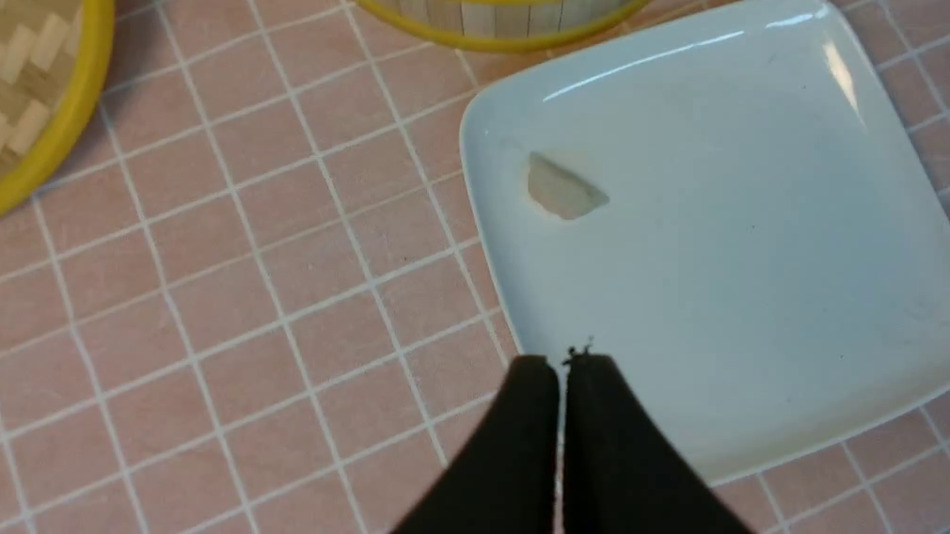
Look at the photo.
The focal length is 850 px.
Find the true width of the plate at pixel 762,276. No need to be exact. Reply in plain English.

It measures about 24 cm.

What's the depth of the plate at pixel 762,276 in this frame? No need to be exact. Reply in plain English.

It's about 45 cm away.

